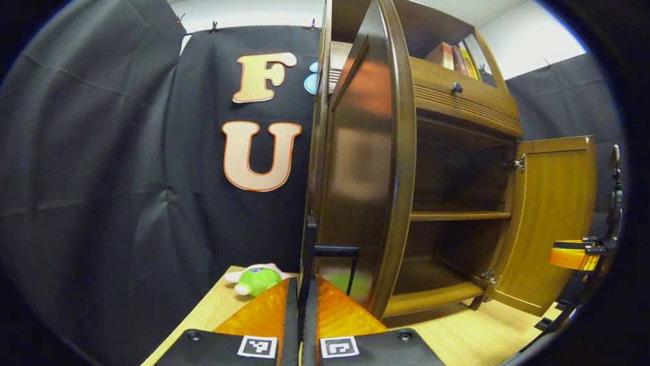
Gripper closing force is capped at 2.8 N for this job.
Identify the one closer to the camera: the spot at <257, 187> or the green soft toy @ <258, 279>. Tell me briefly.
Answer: The green soft toy @ <258, 279> is the nearer one.
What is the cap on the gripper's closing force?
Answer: 2.8 N
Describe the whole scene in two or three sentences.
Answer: A wrist camera looks out over a pair of orange and black gripper fingers towards a brown wooden cabinet with its doors open and empty lower shelves. To the left, large cut-out letters hang on a black cloth backdrop, and a green and pink soft toy lies on a light wooden surface below. Some books stand in the upper part of the cabinet, and part of another orange and black device shows at the right edge.
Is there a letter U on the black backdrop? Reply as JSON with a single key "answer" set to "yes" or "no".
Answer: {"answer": "yes"}
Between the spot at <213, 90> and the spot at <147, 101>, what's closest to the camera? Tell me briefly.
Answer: The spot at <147, 101> is closer.
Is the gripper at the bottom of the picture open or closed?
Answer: Closed, or nearly so
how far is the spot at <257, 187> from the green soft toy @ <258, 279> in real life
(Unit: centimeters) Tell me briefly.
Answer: Roughly 41.3 centimeters.
